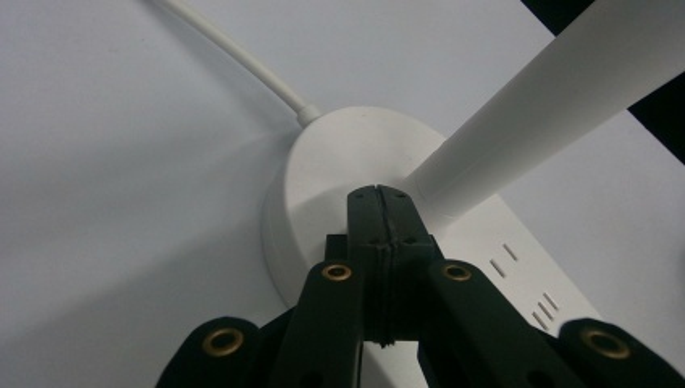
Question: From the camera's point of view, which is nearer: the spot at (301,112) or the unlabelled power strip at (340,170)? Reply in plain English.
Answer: Comparing how far the spot at (301,112) and the unlabelled power strip at (340,170) are from the camera, the nearer is the unlabelled power strip at (340,170).

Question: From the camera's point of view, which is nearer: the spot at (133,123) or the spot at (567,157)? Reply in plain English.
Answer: Comparing how far the spot at (133,123) and the spot at (567,157) are from the camera, the nearer is the spot at (133,123).

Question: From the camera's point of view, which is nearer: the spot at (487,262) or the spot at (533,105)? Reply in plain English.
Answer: Comparing how far the spot at (487,262) and the spot at (533,105) are from the camera, the nearer is the spot at (533,105).

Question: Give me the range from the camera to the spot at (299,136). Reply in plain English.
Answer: The image puts the spot at (299,136) at a depth of 12.6 cm.

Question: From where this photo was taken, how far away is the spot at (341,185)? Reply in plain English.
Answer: The spot at (341,185) appears at a camera distance of 12.2 cm.

